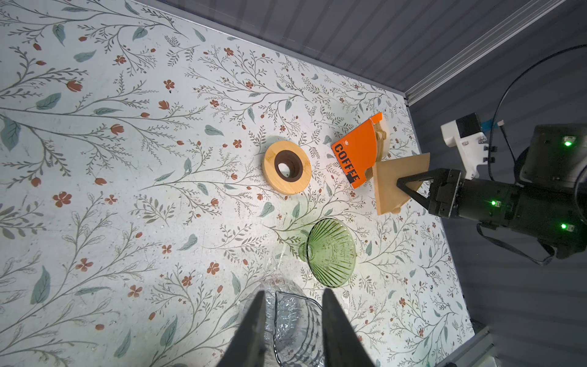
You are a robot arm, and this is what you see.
Measured from the fingertips, the filter @ column 393, row 184 is 36.4 cm away.
The forward offset of the box @ column 355, row 155 from the gripper's fingertips along the gripper's axis is 36.5 cm.
With respect to the gripper tips, the lateral displacement of the box @ column 355, row 155 is 14.0 cm to the right.
The gap from the gripper tips to the carafe @ column 292, row 317 is around 29.0 cm.
